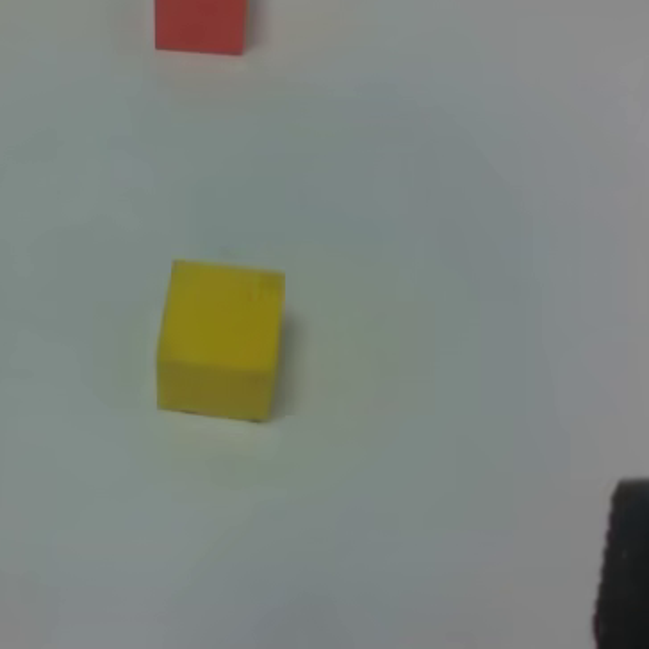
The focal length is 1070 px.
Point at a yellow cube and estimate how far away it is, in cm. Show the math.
Pixel: (216, 361)
Edges: (210, 413), (228, 267)
Size in pixels = sqrt((228 - 210)^2 + (413 - 267)^2) = 147 px
Actual size: about 5.2 cm
Distance from the camera = focal length * actual size / size in pixels = 1070 * 5.2 / 147 = 37.9 cm
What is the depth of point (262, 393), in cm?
36.7
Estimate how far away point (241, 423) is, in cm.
38.4
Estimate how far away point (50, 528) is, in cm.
36.2
